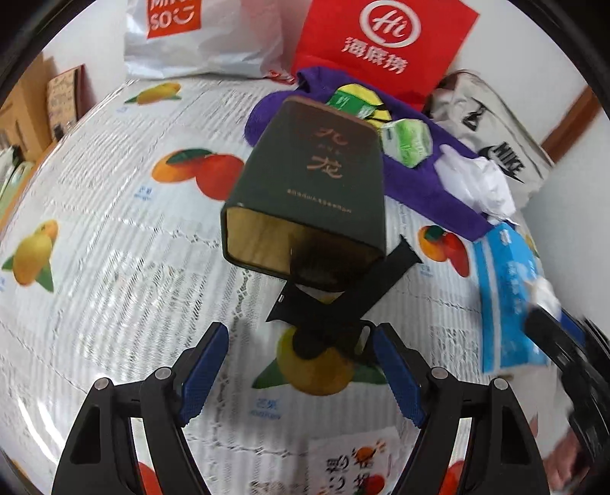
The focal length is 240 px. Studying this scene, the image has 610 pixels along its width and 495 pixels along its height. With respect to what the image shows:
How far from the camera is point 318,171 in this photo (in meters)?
0.110

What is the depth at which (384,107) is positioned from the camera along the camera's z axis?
0.254 m

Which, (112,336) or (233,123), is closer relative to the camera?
(112,336)

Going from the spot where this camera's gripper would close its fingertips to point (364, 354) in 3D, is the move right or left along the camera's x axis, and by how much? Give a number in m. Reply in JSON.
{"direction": "right", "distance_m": 0.042}

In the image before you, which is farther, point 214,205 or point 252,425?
point 214,205

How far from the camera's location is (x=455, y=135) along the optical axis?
12.03 inches

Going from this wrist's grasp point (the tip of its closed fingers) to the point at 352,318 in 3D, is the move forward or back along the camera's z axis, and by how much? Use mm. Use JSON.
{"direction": "forward", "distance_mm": 21}

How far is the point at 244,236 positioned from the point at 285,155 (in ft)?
0.154

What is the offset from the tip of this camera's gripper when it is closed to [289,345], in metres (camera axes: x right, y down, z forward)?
(-0.007, 0.013, 0.003)

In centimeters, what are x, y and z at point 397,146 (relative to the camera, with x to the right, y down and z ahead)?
(9.7, -12.0, 20.1)

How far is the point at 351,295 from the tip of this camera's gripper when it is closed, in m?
0.046

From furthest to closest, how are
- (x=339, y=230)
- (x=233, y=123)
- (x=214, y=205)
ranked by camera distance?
(x=233, y=123) → (x=214, y=205) → (x=339, y=230)

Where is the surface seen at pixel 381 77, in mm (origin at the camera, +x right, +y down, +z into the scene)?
(124, -291, 262)

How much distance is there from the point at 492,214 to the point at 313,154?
0.270 meters

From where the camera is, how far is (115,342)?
0.334ft

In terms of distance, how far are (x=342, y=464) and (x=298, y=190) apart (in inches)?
6.24

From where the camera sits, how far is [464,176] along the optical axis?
9.05 inches

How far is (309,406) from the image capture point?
11.9 cm

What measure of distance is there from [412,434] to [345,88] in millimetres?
383

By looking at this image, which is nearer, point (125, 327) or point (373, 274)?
point (125, 327)

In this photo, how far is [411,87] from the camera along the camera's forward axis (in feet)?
0.858

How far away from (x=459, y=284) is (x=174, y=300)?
249mm

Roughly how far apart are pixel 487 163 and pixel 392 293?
31.4 centimetres

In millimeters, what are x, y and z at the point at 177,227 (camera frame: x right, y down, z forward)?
(-85, -26, 144)

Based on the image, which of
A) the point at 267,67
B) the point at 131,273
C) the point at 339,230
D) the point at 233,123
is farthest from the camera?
the point at 267,67

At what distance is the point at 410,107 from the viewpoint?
0.936 ft

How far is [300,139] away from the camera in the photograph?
11.9 centimetres
